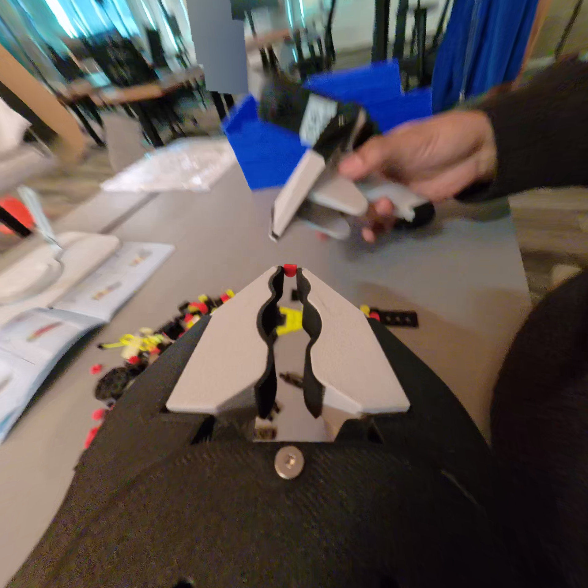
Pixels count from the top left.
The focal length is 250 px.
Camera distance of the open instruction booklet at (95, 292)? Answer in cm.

Maybe 32.1 centimetres.

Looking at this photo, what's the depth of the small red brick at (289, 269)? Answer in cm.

15.0 centimetres from the camera.

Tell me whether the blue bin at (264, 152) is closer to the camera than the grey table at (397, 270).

no

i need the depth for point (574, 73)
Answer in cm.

Point (574, 73) sits about 18.4 centimetres away.

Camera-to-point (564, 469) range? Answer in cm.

Roughly 11.1 centimetres.

